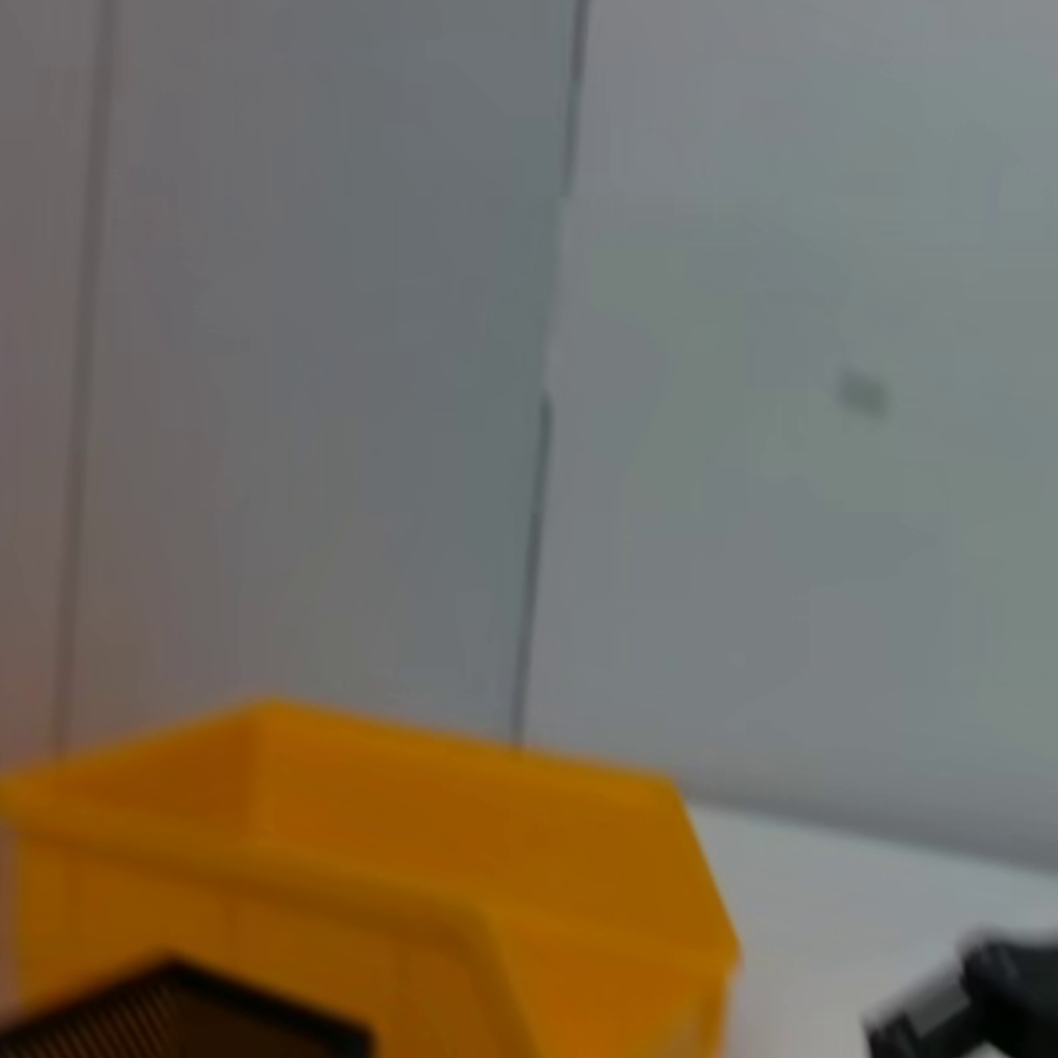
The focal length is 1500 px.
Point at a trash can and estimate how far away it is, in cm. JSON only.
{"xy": [380, 891], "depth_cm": 44.1}
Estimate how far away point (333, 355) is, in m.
0.715
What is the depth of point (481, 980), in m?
0.433
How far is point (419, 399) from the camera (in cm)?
79.8
